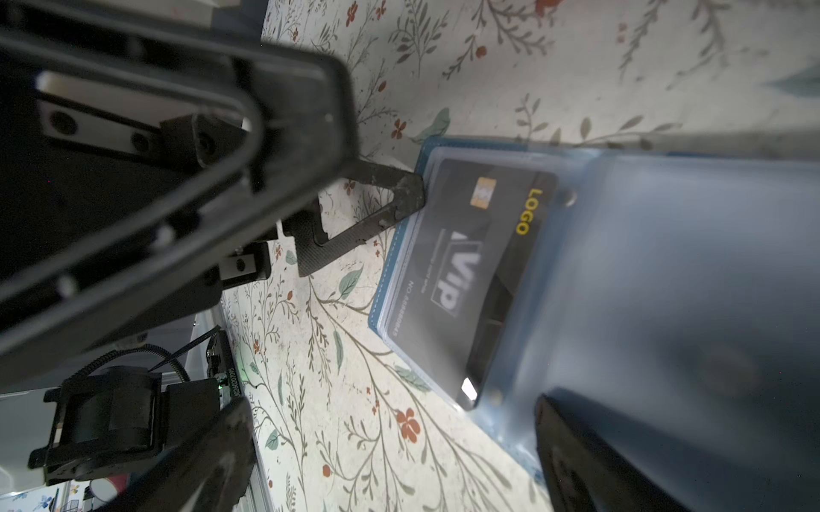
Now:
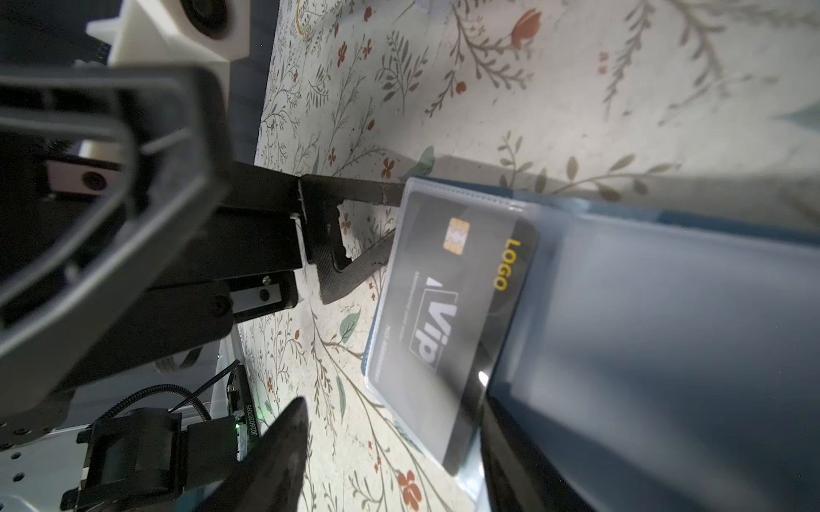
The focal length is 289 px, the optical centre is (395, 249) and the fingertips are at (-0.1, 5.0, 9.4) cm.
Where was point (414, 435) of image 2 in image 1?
[427, 376]
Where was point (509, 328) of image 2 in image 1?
[527, 268]
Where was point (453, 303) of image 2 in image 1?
[476, 252]
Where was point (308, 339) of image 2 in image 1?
[303, 299]
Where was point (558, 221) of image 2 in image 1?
[579, 169]
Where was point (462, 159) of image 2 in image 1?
[479, 120]
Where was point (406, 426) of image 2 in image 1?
[420, 368]
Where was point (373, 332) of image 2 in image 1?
[388, 287]
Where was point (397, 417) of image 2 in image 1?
[410, 362]
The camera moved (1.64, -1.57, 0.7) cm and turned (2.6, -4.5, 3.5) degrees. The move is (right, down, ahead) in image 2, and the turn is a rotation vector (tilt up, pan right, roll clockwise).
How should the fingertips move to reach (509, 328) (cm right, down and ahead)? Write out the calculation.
In image 1: (527, 268)
Lens distortion: small
With the camera's turn undone = (527, 268) rotated by (-2.6, 4.5, -3.5) degrees = (557, 273)
Parallax in y = 273 − 328 = -55 px
Pixels from centre = 273 − 249 = 24 px
Depth = (focal length × move down − pixels from centre × move ahead) / parallax = (289 × (-1.57) − 24 × 0.7) / (-55) = (-453.73 − 16.8) / (-55) = -470.53 / (-55) = 8.6 cm
Right of the camera = (x − centre x) × depth / focal length = (509 − 395) × 8.6 / 289 = 3.4 cm
Down from the camera = (y − centre y) × depth / focal length = (328 − 249) × 8.6 / 289 = 2.4 cm
Offset = (right, down, depth) − fingertips = (3.4, 2.4, 8.6) − (-0.1, 5.0, 9.4) = (3.5, -2.6, -0.8) cm
Between the fingers? no
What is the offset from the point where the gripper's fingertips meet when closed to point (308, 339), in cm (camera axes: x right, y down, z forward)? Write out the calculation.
In image 1: (303, 299)
Lens distortion: small, but non-square pixels can throw off triangulation
Depth ≈ 24.3 cm
Right of the camera ≈ -7.3 cm
Down from the camera ≈ 7.1 cm
Offset = (right, down, depth) − fingertips = (-7.3, 7.1, 24.3) − (-0.1, 5.0, 9.4) = (-7.2, 2.1, 14.9) cm
Between the fingers? no
